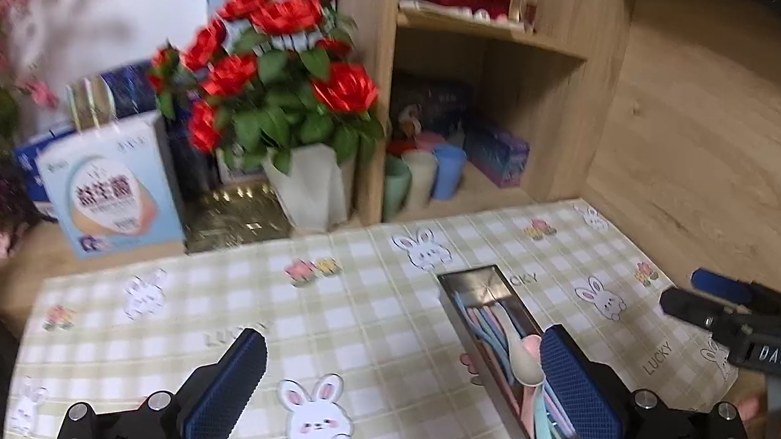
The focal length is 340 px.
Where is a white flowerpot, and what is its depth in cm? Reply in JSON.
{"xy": [315, 192], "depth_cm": 52.4}
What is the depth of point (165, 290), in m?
0.417
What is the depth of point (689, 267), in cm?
50.4
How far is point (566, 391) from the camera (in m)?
0.087
